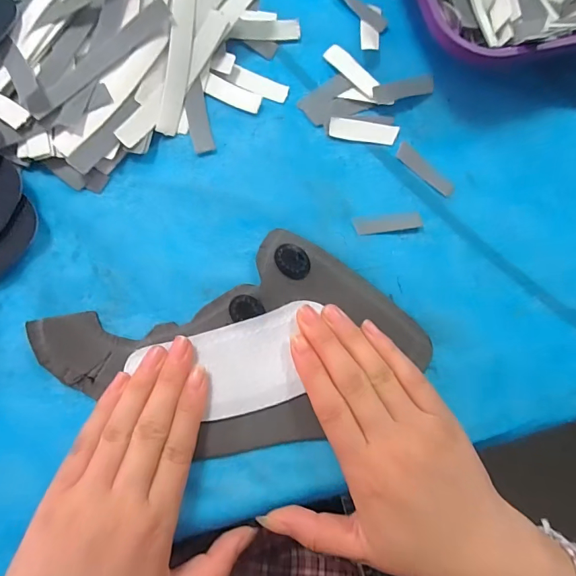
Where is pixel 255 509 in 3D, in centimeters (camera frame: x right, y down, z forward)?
(-1.9, 12.8, 22.6)

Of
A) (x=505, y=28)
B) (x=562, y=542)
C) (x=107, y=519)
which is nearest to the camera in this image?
(x=107, y=519)

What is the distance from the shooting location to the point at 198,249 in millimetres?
249

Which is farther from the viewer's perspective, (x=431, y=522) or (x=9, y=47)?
(x=9, y=47)

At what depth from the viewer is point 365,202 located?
259 millimetres

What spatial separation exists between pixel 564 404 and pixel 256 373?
0.20 meters

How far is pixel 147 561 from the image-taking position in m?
0.19

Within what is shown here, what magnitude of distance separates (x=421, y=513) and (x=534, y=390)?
11.3 cm

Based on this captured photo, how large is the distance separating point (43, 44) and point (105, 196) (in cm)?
9.7

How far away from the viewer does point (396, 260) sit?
10.06 inches

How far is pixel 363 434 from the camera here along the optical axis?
0.705ft

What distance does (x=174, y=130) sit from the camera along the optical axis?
25.3 cm

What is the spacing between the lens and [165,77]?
0.24 meters

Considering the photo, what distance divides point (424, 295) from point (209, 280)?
0.456ft

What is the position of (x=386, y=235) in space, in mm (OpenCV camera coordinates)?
(65, -34, 258)

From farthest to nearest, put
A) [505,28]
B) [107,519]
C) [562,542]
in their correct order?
[505,28] > [562,542] > [107,519]

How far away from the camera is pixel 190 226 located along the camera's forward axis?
25.0 cm

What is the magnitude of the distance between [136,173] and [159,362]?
121 mm

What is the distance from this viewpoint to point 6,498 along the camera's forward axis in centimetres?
21.8

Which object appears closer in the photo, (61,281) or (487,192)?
(61,281)

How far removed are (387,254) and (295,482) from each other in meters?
0.15

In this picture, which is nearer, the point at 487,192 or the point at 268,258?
the point at 268,258

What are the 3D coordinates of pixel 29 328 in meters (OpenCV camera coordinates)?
(-0.150, 0.024, 0.226)
